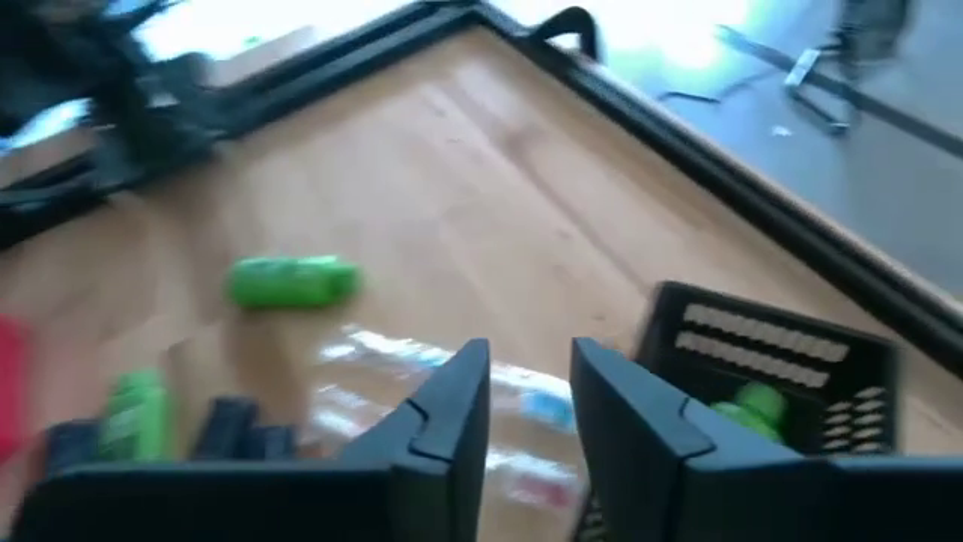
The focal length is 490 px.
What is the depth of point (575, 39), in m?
0.486
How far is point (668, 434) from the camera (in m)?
0.064
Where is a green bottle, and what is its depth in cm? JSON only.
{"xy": [273, 283], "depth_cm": 35.2}
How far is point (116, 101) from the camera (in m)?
0.434
